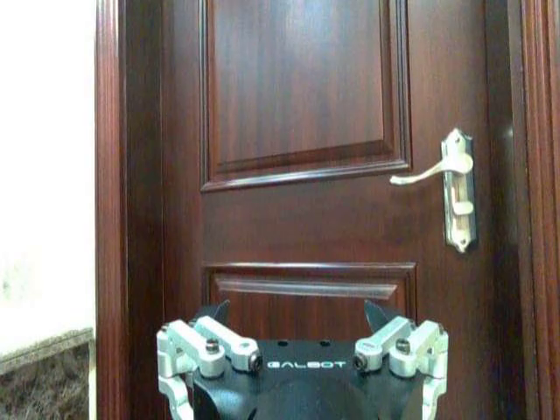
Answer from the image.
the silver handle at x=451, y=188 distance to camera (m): 0.459
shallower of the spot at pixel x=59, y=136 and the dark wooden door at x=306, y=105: dark wooden door at x=306, y=105
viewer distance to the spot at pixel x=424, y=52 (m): 0.491
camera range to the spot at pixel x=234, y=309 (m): 0.618
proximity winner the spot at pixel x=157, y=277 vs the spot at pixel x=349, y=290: spot at pixel x=349, y=290
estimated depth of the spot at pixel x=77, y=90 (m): 0.696
